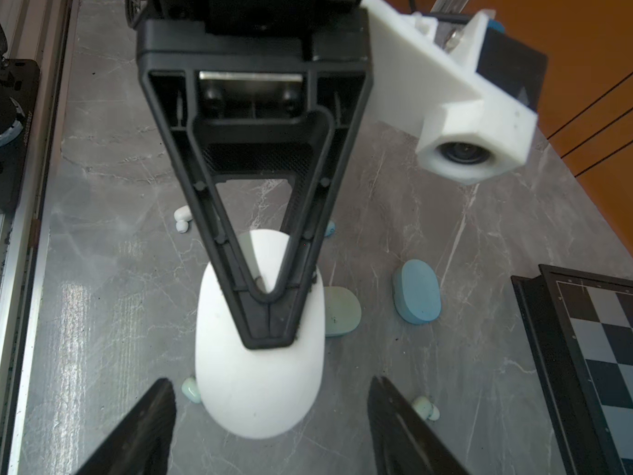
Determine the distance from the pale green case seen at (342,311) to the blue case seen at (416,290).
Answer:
8.4 cm
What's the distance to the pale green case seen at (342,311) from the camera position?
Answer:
29.5 cm
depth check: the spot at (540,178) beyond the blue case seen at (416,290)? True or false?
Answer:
true
